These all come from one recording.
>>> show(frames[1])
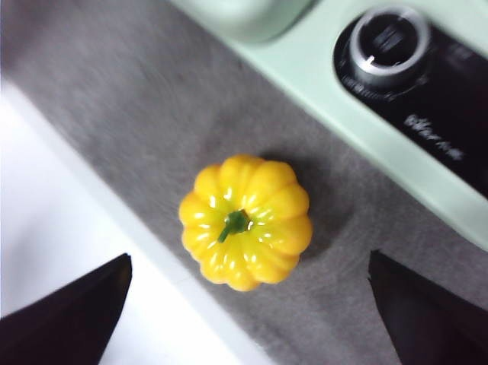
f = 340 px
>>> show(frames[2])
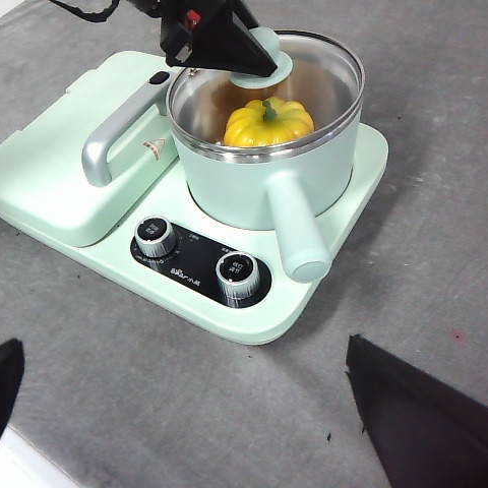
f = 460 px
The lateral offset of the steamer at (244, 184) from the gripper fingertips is 4.5 cm to the right.
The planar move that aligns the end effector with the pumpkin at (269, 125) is 7.3 cm to the right and 2.3 cm up.
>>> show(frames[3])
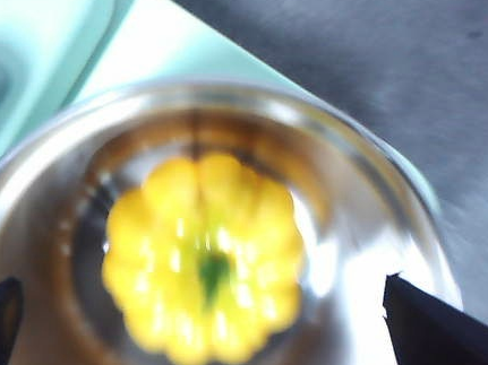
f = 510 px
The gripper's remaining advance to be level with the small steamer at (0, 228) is 3.6 cm.
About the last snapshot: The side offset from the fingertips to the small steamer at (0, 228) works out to 6.3 cm to the left.
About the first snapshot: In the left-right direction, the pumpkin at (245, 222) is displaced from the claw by 0.3 cm to the left.
